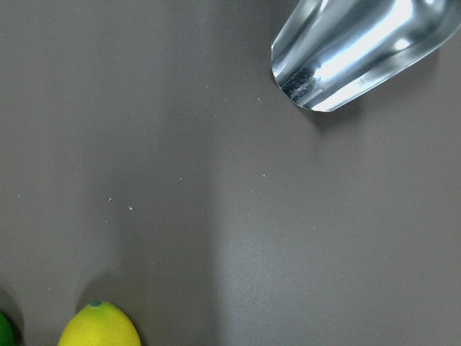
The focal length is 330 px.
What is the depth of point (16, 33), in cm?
28.3
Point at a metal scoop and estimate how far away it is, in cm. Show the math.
Pixel: (360, 51)
Edges: (271, 56), (426, 56)
Apparent span = 426 - 271 = 155 px
Actual span ≈ 11.1 cm
Distance from the camera = focal length · actual span / apparent span = 330 · 11.1 / 155 = 23.6 cm
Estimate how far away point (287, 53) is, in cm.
25.9
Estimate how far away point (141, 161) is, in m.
0.29
